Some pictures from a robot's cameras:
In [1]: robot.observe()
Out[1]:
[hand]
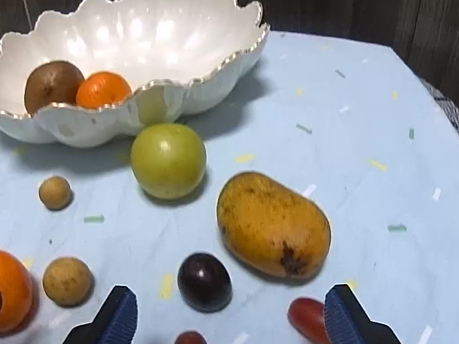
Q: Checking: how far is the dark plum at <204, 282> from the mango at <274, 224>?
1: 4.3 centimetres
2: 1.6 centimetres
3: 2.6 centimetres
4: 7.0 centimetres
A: 1
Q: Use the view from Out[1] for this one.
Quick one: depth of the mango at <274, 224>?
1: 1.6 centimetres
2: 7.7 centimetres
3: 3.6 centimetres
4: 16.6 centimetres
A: 4
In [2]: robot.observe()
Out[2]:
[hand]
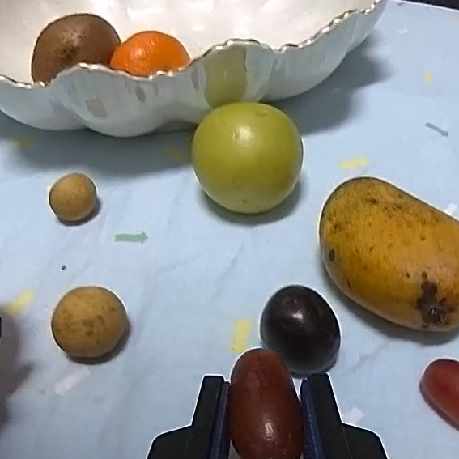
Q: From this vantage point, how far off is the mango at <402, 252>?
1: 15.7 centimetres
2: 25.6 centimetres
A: 1
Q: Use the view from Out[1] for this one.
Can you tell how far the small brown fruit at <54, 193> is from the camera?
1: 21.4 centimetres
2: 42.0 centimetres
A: 1
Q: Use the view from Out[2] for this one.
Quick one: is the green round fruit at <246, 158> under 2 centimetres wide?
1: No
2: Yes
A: 1
